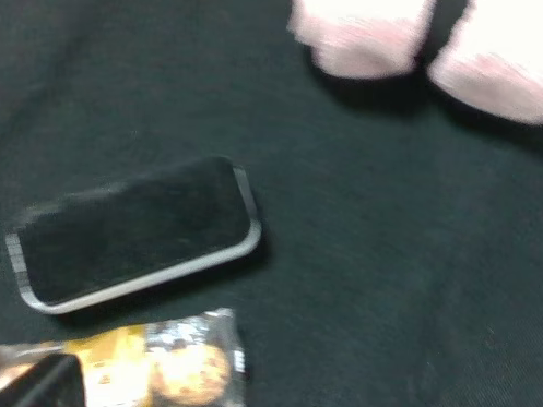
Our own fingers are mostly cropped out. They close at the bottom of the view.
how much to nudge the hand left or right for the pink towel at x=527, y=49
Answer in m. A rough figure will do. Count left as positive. -0.13
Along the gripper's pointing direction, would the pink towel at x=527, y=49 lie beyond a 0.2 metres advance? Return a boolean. true
